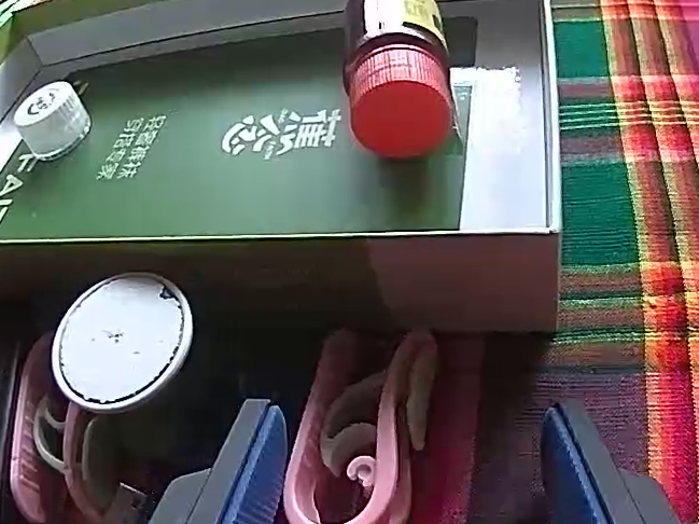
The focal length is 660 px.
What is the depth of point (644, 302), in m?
0.149
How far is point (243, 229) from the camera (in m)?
0.187
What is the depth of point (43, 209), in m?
0.212
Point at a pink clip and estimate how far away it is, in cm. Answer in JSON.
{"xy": [364, 456], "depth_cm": 12.9}
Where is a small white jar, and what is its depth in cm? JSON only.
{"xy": [52, 119], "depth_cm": 22.0}
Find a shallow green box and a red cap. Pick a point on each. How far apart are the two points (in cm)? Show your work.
Shallow green box: pixel (520, 273), depth ≈ 13.2 cm
Red cap: pixel (399, 68), depth ≈ 17.2 cm
Difference across the image ≈ 5.9 cm
Depth difference = 17.2 - 13.2 = 4.0 cm
Distance = √(difference across the image² + depth difference²) = √(5.9² + 4.0²) = 7.1 cm
